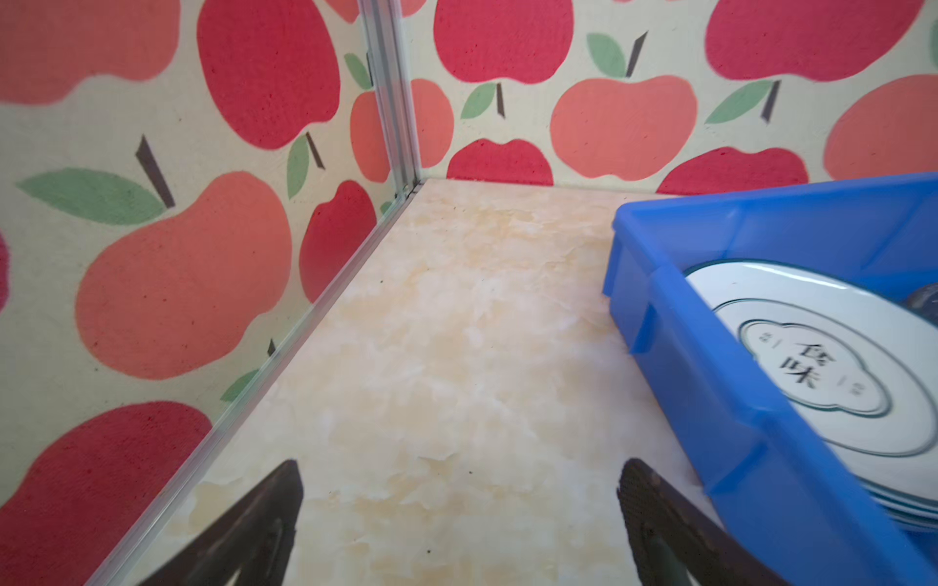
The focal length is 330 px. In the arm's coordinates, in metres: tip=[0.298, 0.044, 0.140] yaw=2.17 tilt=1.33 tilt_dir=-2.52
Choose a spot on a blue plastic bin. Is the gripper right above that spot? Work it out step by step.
Blue plastic bin: pixel (734, 401)
Going straight down, the gripper lands at: (479, 580)
Error right in the picture ≈ 0.119 m
Error up in the picture ≈ 0.040 m
Picture right, in the arm's axes = (cos(yaw), sin(yaw)) = (cos(2.17), sin(2.17)) = (-0.564, 0.826)
Picture up, in the arm's axes = (-sin(yaw), cos(yaw)) = (-0.826, -0.564)
Move = error right × picture right + error up × picture up = 0.119 × (-0.564, 0.826) + 0.040 × (-0.826, -0.564) = (-0.100, 0.076) m
Target = tip + move = (0.298, 0.044) + (-0.100, 0.076) = (0.198, 0.120) m
Distance to move = √((-0.100)² + 0.076²) = 0.126 m
Lined up (within 0.02 m)? 0.126 ≥ 0.02, so no
